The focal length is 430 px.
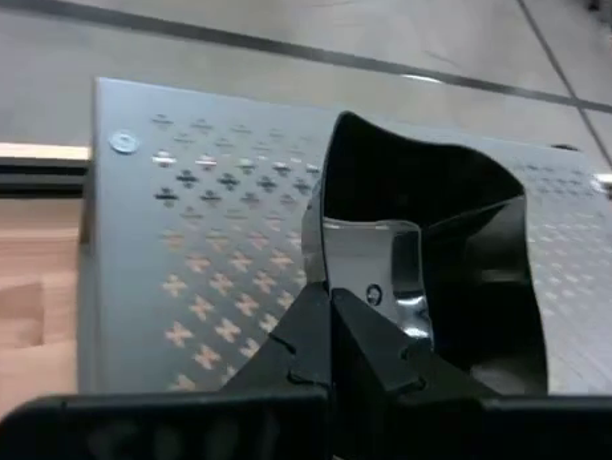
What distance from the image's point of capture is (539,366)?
14.6 cm

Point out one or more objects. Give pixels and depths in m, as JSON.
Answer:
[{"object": "plate", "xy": [375, 259], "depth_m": 0.157}, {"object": "stand", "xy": [197, 279], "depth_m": 0.151}]

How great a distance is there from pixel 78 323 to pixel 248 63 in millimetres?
1754

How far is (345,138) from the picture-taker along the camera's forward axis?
0.142 m

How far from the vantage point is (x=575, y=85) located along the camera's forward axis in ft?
9.669

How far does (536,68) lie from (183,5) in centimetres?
239.4

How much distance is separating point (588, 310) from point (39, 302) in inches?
12.68

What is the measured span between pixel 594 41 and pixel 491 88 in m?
1.683

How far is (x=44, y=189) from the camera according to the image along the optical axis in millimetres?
294

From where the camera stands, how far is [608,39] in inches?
141.10

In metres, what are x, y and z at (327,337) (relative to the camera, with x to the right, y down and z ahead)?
(0.004, 0.019, 0.077)

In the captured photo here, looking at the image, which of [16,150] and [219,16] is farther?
[219,16]

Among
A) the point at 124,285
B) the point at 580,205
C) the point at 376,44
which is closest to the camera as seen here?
the point at 124,285

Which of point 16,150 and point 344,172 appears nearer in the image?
point 344,172

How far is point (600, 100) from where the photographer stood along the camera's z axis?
301.4 cm

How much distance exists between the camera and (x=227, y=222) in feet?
0.539

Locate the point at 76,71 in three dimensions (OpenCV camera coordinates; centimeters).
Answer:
(-80.9, -55.9, 148.0)

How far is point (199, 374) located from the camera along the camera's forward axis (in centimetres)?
13.8
